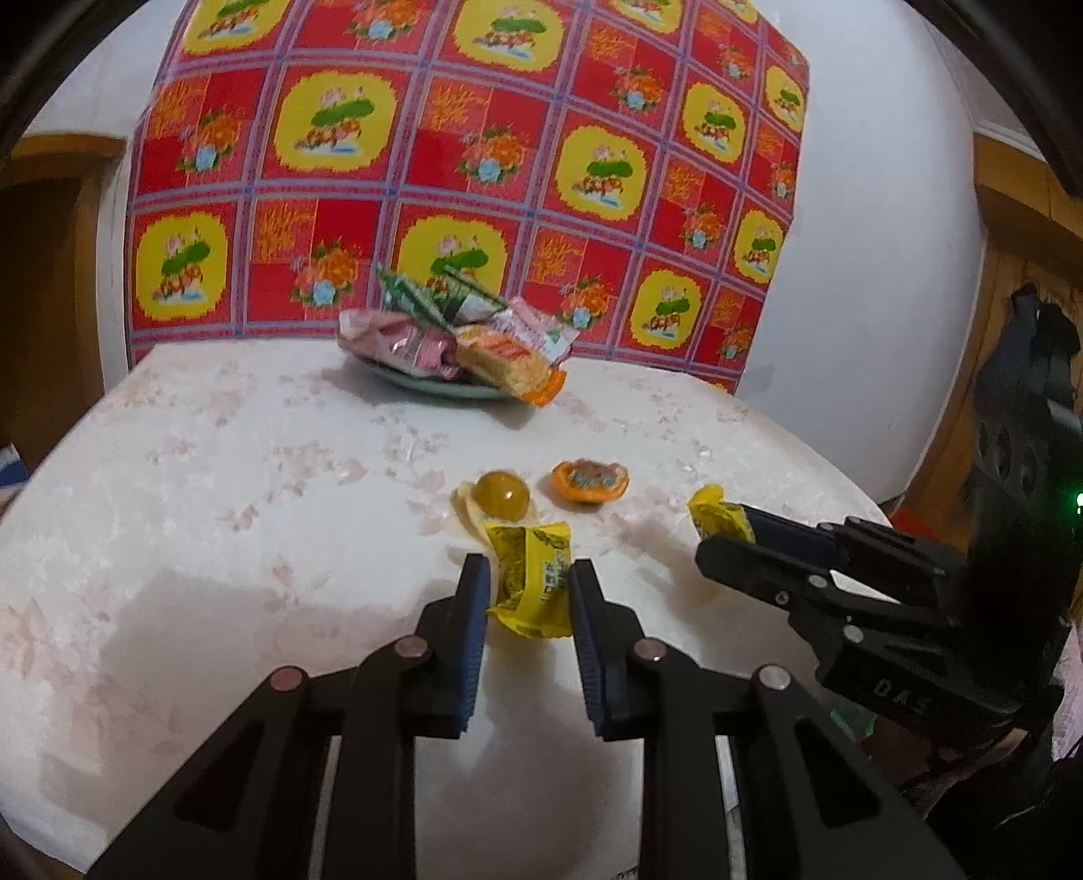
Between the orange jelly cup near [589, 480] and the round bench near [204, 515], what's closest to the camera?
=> round bench
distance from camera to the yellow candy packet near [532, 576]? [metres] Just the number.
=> 0.116
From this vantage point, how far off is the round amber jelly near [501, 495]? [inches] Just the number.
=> 6.9
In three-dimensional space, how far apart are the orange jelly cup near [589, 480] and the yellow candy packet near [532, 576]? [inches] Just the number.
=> 3.7
